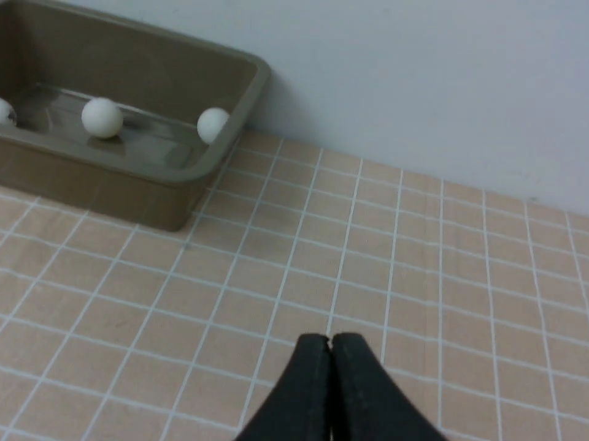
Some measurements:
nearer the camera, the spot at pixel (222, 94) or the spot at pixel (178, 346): spot at pixel (178, 346)
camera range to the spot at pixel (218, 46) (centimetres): 60.1
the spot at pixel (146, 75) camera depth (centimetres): 62.5
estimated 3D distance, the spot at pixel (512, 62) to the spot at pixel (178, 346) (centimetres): 41.2
